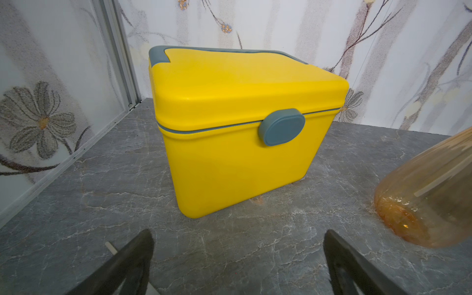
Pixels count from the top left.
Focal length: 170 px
Q1. Tell me if the grey-blue latch at [282, 126] is wider than 3.4 inches. (yes/no)
A1. No.

Q2. distance from camera to the grey-blue latch at [282, 126]? Roughly is fine. Write numbers in words.
A2. Six inches.

